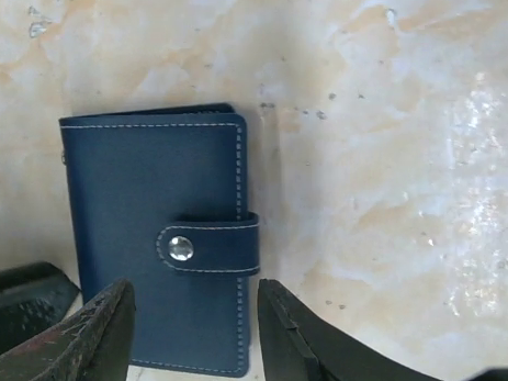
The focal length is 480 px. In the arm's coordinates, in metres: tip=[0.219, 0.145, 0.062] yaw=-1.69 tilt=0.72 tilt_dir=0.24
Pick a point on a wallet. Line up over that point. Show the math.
Wallet: pixel (166, 223)
Spot straight below the gripper: (223, 260)
Error right in the image ≈ -0.025 m
Error up in the image ≈ 0.011 m
Image right, in the arm's axes = (cos(yaw), sin(yaw)) = (cos(-1.69), sin(-1.69)) = (-0.119, -0.993)
Image up, in the arm's axes = (-sin(yaw), cos(yaw)) = (0.993, -0.119)
Move = error right × image right + error up × image up = -0.025 × (-0.119, -0.993) + 0.011 × (0.993, -0.119) = (0.014, 0.024) m
Target = tip + move = (0.219, 0.145) + (0.014, 0.024) = (0.233, 0.169) m
Length of the move = √(0.014² + 0.024²) = 0.028 m
Already lined up (within 0.02 m)? 0.028 ≥ 0.02, so no
